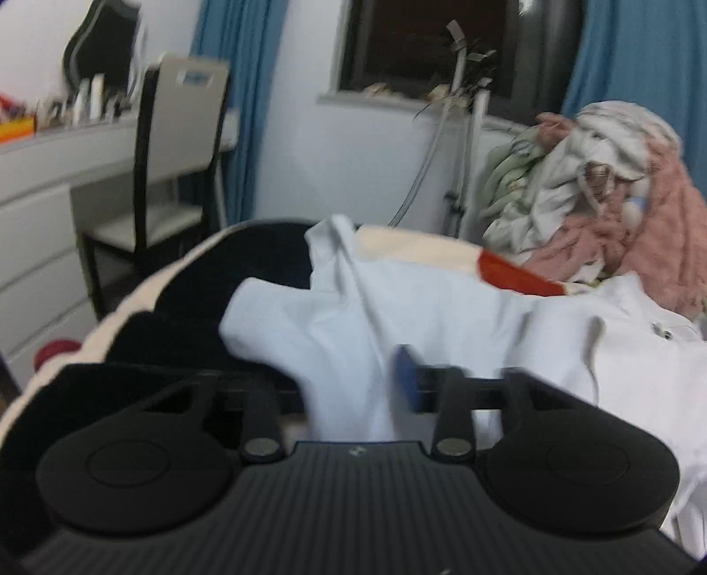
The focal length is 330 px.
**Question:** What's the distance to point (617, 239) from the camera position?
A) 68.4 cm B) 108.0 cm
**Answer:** A)

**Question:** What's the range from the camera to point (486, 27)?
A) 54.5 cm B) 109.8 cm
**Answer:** B)

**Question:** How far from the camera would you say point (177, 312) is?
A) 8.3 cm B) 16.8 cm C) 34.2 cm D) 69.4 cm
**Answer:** B)

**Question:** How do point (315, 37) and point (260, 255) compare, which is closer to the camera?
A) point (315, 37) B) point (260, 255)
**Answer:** B)

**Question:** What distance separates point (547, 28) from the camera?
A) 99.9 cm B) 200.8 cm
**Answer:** A)

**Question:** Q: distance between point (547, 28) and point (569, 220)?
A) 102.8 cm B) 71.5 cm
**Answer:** A)

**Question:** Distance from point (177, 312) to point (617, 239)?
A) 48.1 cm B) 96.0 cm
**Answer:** B)

